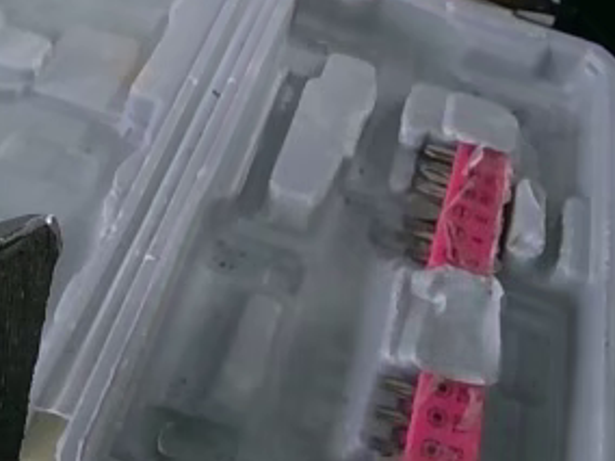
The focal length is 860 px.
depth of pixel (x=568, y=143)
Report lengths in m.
Roughly 0.275 m.
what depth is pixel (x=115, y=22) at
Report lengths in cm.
Roughly 26.9 cm.
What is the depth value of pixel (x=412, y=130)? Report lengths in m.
Roughly 0.255 m.
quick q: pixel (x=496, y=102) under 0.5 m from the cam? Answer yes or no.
Yes.
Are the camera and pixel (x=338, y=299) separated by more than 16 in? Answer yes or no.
No.
